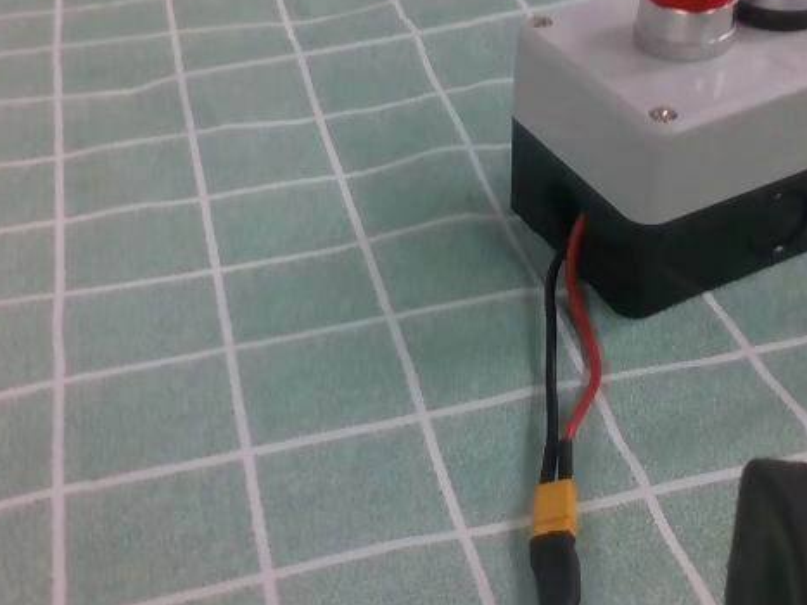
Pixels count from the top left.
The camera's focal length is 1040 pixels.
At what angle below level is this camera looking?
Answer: about 42°
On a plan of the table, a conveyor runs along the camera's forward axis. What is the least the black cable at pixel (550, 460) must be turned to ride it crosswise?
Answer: about 82°
